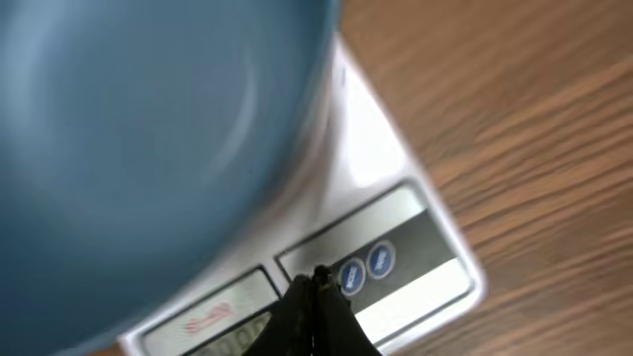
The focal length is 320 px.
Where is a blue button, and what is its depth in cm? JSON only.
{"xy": [381, 258], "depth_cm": 13.6}
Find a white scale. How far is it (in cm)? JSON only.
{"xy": [354, 218], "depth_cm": 13.6}
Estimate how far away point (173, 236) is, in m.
0.121
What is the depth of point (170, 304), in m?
0.139
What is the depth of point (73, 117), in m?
0.125
